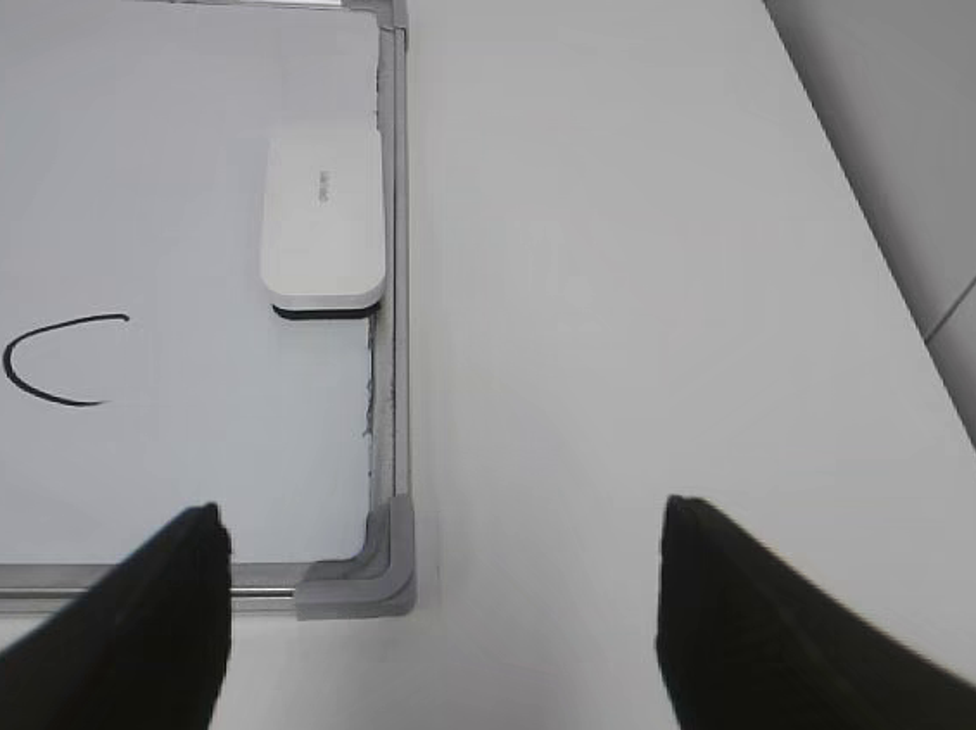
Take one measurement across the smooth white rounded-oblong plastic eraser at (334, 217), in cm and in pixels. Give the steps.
Actual size: about 6.1 cm
Edge pixels: (263, 217), (384, 217)
Apparent size = 384 - 263 = 121 px
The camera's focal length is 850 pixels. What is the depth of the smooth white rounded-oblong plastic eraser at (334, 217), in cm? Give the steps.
Distance = focal length * actual size / apparent size = 850 * 6.1 / 121 = 42.9 cm
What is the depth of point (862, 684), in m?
0.08
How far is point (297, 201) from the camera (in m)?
0.44
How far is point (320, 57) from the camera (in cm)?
56.0
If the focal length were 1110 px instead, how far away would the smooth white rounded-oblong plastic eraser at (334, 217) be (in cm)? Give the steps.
Distance = focal length * actual size / apparent size = 1110 * 6.1 / 121 = 56.0 cm
